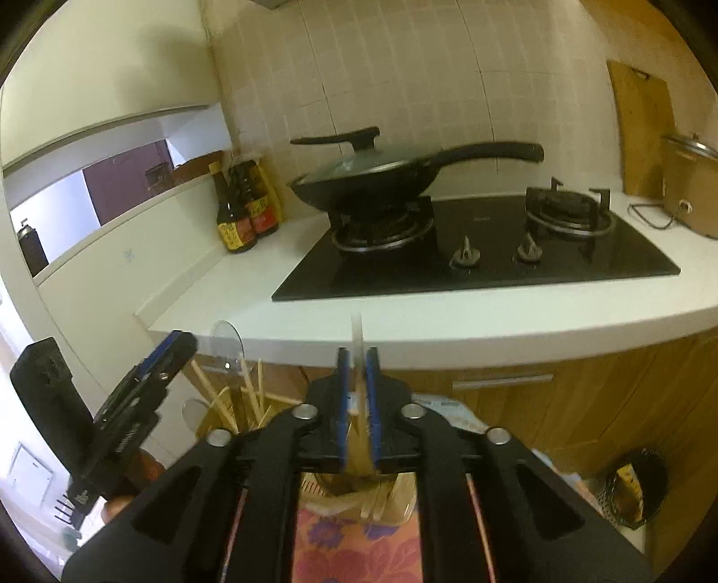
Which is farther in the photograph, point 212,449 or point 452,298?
point 452,298

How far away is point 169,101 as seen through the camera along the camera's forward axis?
502 mm

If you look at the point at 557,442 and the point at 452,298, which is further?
the point at 557,442

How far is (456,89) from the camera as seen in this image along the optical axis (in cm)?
56.6

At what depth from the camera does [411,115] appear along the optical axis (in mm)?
644

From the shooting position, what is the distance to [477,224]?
501 millimetres

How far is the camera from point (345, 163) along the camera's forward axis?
1.425 feet

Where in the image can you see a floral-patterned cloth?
(360, 552)

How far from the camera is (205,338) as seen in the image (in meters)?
0.414

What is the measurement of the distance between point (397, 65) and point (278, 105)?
0.383m

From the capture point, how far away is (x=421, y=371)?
1.132ft

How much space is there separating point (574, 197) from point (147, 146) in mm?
1568

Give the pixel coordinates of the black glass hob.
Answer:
(494, 264)

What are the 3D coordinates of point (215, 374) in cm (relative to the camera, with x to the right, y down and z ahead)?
(-29.3, 16.9, 49.5)

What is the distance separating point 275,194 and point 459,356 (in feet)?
2.602

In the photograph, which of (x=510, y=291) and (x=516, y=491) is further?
(x=510, y=291)

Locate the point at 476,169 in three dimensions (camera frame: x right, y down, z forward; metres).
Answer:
(0.341, -0.351, 0.685)

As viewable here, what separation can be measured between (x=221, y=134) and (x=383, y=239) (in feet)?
2.391

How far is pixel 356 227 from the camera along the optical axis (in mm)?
557

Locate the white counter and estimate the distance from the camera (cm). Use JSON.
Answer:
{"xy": [250, 287], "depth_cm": 51.8}

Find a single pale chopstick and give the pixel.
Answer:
(357, 328)
